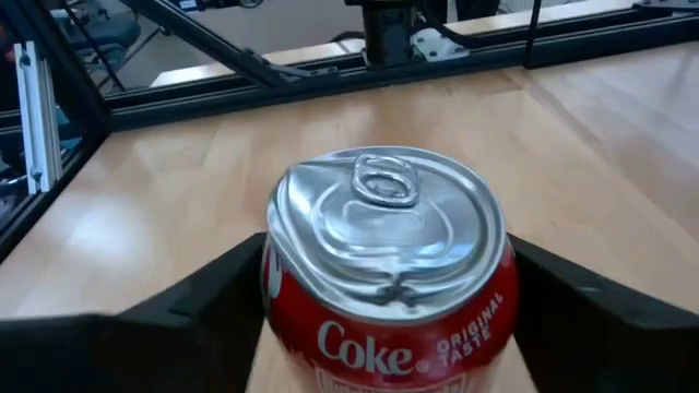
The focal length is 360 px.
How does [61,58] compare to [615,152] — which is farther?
[61,58]

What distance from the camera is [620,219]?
0.731 ft

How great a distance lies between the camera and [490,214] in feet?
0.270

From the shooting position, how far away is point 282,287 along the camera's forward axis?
78mm

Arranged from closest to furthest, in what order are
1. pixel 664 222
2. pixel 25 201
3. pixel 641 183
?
pixel 664 222
pixel 641 183
pixel 25 201

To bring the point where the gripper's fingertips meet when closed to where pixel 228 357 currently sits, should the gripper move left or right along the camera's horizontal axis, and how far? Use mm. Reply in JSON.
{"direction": "left", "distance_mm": 35}

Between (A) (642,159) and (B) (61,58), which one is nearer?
(A) (642,159)

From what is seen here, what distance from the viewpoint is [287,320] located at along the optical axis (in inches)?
3.03

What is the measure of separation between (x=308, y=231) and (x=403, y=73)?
37.6 centimetres

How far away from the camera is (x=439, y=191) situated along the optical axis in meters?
0.088

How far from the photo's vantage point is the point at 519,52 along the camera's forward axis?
41.5 cm

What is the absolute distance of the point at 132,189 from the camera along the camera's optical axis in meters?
0.330

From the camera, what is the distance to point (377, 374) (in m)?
0.070

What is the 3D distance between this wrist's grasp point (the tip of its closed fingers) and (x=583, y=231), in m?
0.176

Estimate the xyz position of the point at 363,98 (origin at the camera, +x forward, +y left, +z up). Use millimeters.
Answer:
(405, -17, 111)

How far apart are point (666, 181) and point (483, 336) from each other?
26.0 centimetres

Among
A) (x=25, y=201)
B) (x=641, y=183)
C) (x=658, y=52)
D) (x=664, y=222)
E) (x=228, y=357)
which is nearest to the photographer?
(x=228, y=357)

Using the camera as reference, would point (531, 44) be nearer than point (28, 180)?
No

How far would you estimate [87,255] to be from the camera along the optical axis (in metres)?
0.268

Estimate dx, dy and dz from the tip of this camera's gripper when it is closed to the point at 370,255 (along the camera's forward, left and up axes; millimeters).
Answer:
(-35, 6, 6)

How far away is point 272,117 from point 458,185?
0.343m

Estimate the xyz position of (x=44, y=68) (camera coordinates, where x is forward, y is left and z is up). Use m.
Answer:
(0.358, 0.309, 0.130)

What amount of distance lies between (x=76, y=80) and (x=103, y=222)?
0.190 metres

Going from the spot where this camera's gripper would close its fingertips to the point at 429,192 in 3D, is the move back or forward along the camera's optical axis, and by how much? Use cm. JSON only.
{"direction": "back", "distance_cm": 2.2}

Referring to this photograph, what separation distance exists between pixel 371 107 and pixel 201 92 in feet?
0.728

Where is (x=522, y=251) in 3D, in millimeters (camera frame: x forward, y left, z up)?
(88, -44, -14)

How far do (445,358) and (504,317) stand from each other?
0.054ft
